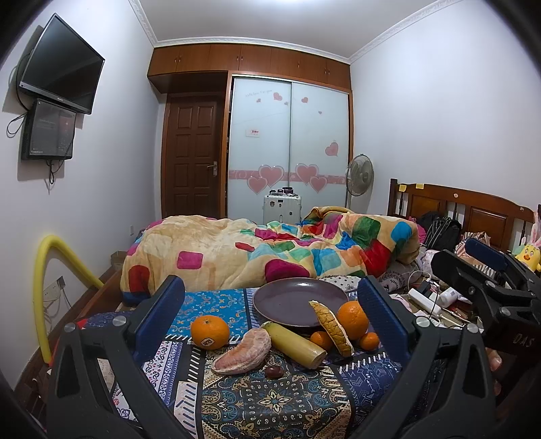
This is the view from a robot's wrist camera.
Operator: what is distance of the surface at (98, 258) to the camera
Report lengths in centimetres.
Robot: It's 118.6 centimetres away.
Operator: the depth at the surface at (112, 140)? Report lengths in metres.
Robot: Roughly 1.332 metres.
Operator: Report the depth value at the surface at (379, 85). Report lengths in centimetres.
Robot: About 168.7 centimetres.
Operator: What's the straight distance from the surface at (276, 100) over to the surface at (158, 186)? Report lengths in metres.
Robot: approx 1.952 metres
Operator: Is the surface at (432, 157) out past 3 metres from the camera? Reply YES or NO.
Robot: NO
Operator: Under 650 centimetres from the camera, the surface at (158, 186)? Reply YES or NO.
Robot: YES
